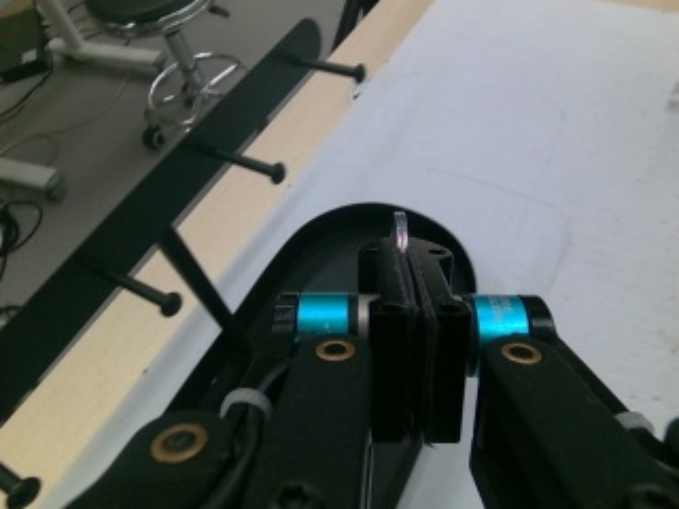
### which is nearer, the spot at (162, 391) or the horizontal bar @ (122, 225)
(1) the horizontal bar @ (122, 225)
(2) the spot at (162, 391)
1

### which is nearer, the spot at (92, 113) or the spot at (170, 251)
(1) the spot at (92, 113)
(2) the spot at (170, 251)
2

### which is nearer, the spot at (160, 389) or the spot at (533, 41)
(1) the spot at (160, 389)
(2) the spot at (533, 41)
1

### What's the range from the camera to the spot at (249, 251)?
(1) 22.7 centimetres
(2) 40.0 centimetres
2

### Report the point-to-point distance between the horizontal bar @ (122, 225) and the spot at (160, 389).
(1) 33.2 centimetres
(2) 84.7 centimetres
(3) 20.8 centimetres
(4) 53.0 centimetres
3

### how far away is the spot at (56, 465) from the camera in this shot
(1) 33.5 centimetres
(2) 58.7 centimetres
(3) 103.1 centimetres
1

